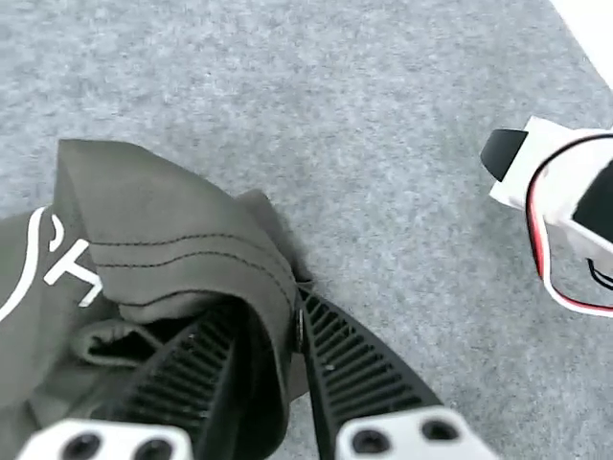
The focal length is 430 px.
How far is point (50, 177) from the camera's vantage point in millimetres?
237

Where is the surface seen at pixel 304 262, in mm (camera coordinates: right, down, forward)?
(6, 20, 254)

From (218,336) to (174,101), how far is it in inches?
8.08

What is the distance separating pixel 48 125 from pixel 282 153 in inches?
5.32

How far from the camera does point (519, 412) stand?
0.25 m

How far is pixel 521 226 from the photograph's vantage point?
0.998 feet

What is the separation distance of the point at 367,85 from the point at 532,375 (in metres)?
0.22

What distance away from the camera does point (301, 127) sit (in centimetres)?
28.8

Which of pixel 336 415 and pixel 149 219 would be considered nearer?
pixel 336 415

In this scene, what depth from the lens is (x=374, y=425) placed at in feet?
0.25

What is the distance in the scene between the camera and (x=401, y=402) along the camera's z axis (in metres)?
0.09

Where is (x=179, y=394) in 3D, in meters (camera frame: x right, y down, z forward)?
(-0.023, 0.033, 0.088)

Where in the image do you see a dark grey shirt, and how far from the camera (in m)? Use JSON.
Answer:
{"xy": [162, 231], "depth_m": 0.121}

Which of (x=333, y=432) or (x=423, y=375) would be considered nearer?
(x=333, y=432)

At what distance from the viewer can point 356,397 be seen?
88mm

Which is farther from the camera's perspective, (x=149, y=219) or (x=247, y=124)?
(x=247, y=124)

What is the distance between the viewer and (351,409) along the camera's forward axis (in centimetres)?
8.5
